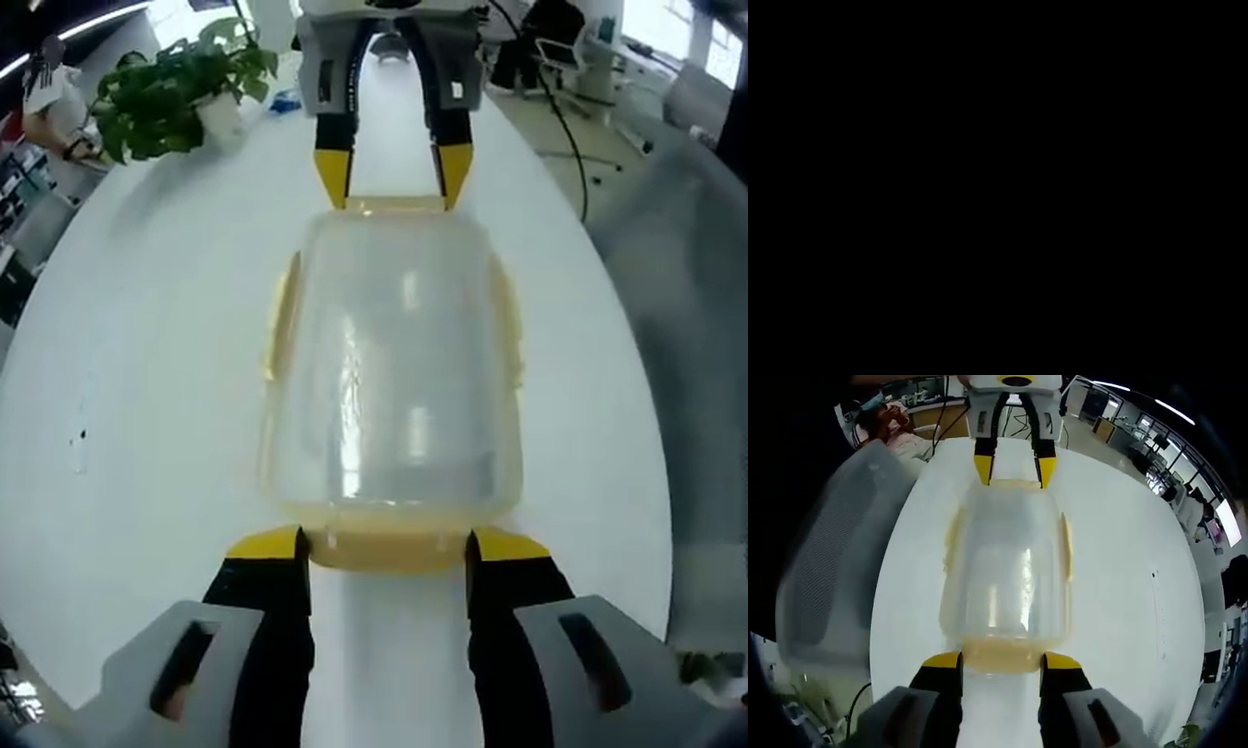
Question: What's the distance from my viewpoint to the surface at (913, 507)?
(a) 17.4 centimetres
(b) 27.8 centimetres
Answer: b

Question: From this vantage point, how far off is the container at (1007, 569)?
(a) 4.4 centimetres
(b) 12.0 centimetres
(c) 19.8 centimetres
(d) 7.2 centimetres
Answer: c

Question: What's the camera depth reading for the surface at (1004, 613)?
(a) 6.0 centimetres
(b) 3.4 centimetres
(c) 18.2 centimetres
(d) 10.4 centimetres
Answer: c

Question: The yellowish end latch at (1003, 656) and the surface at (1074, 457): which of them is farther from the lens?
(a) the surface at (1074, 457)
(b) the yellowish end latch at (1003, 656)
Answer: a

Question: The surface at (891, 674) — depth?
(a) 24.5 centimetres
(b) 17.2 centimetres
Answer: b

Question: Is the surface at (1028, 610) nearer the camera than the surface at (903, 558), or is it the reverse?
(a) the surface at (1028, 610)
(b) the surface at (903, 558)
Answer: a

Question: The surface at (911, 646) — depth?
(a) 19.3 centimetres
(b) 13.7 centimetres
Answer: a

